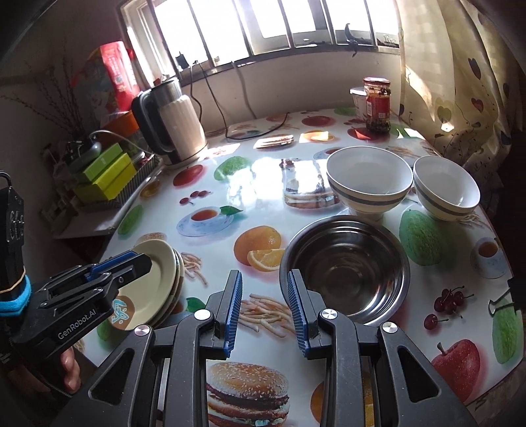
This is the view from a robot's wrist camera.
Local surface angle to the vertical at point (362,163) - 50 degrees
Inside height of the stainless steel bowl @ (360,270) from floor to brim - 0.035 m
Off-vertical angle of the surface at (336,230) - 49 degrees
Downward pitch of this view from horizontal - 43 degrees
